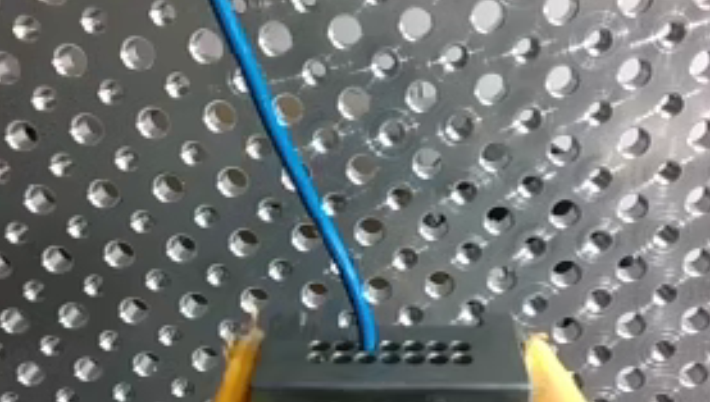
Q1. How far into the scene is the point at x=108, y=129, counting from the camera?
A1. 23.5 centimeters

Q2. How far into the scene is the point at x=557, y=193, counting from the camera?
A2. 23.4 centimeters

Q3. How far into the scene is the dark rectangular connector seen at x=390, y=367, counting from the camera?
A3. 11.5 centimeters

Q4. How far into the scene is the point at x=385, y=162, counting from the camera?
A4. 23.4 centimeters

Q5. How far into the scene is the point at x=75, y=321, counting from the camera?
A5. 25.8 centimeters

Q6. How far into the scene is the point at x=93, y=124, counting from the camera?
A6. 23.7 centimeters

